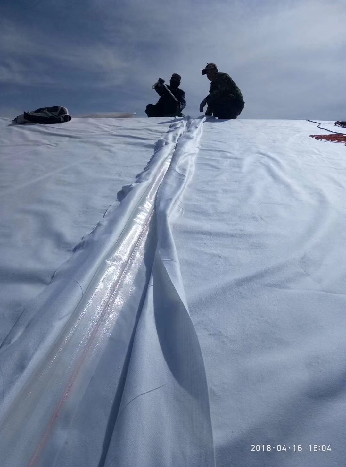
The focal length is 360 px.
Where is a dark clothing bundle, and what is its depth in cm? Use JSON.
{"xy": [45, 115], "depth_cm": 470.5}
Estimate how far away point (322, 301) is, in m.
2.17
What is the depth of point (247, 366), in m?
1.97
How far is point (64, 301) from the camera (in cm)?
204.3
